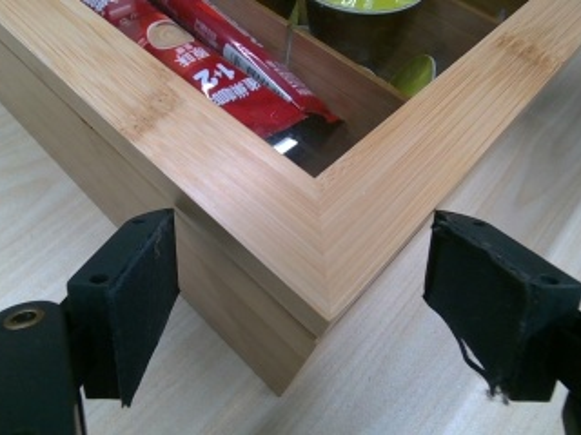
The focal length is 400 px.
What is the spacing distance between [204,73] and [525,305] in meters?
0.101

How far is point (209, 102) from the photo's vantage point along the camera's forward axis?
0.100 metres

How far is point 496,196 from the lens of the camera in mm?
211

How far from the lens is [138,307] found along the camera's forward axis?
0.232 ft

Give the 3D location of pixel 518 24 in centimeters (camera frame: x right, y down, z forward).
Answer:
(7.7, -6.5, 13.7)

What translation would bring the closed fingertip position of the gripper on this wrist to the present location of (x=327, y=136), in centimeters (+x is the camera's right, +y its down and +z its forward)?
(0.9, -3.7, 3.0)

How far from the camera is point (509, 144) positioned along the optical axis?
0.234m

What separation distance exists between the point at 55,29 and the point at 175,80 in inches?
1.65

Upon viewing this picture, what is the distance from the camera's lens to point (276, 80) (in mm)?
134

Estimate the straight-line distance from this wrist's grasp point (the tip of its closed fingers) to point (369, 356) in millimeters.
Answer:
70

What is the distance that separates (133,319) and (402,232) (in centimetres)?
5.7

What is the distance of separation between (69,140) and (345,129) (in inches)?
3.99

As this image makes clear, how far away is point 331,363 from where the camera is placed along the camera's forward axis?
0.154m

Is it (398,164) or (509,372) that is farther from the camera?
(398,164)

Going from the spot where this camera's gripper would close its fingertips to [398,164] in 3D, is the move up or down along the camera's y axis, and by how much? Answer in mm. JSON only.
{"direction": "up", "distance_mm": 20}

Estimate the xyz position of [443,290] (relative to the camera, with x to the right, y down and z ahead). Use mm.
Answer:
(35, 17, 91)

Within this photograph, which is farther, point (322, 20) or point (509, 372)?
point (322, 20)

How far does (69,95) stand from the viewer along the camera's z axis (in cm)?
10.3

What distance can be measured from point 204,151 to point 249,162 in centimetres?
1.1

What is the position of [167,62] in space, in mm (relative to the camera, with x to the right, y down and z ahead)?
(-38, -47, 118)

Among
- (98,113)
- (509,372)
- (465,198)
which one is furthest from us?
(465,198)

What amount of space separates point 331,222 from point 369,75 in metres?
0.070

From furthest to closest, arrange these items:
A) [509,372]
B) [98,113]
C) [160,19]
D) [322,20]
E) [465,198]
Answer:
[465,198] → [322,20] → [160,19] → [98,113] → [509,372]

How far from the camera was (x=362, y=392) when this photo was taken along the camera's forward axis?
150mm

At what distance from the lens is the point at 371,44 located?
16.8cm

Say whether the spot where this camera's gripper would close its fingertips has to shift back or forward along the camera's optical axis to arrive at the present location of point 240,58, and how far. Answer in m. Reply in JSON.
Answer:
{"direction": "forward", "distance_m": 0.024}

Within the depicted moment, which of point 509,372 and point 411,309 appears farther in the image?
point 411,309
